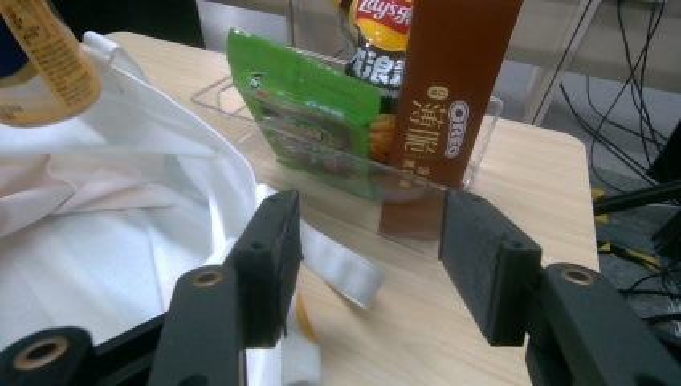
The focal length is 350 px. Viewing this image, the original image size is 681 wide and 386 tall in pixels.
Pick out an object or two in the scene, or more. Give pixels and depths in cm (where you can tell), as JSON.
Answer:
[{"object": "bottle", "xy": [45, 65], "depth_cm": 16.7}, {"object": "brown Oreo box", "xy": [450, 89], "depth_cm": 20.7}, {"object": "clear tray", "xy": [354, 192]}, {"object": "green packet", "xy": [313, 105], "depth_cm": 22.9}]

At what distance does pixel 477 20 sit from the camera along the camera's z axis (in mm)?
180

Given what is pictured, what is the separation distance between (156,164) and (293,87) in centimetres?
14.5

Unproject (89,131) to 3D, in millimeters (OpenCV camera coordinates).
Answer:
(-197, -49, 272)

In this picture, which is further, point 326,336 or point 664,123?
point 664,123

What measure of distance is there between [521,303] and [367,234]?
0.238 metres

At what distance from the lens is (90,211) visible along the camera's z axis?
306mm

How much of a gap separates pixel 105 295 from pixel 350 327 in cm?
18.1

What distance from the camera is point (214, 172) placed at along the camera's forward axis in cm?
25.8

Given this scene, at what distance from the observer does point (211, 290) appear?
62mm

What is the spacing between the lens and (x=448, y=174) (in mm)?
247

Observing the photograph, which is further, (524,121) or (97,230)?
(524,121)

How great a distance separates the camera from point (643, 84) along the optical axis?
4.123ft

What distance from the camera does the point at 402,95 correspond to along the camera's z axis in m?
0.218

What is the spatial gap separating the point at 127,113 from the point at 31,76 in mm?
102

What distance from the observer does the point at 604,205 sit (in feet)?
3.626

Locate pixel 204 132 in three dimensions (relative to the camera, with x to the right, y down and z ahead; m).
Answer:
(-0.086, -0.039, 0.221)

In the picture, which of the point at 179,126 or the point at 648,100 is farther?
the point at 648,100
